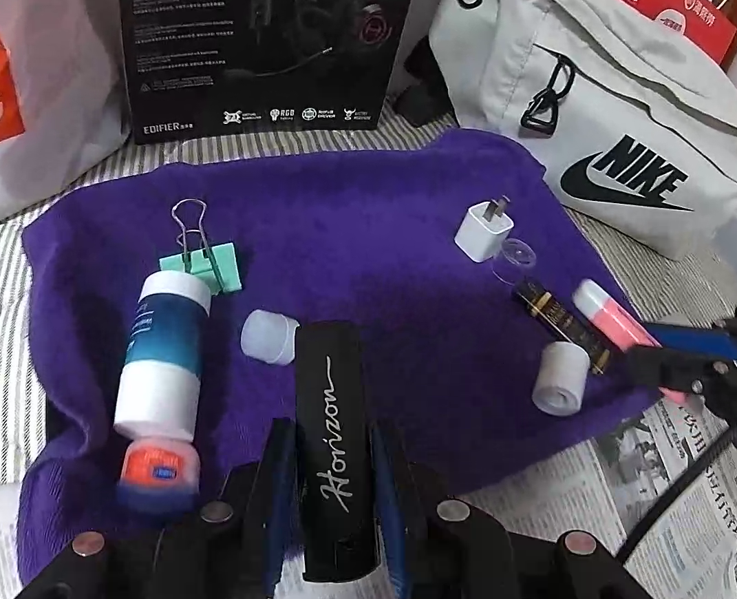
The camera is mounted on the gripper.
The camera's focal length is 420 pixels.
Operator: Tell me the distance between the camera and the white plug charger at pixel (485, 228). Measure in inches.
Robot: Estimated at 10.3 inches.
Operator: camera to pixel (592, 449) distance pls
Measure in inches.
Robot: It's about 8.6 inches away.
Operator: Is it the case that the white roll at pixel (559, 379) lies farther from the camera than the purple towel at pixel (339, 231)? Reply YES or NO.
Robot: NO.
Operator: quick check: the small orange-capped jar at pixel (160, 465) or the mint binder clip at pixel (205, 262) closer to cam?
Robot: The small orange-capped jar, I think.
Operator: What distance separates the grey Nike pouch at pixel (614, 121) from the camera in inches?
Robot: It's roughly 11.1 inches from the lens.
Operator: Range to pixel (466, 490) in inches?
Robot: About 7.4 inches.
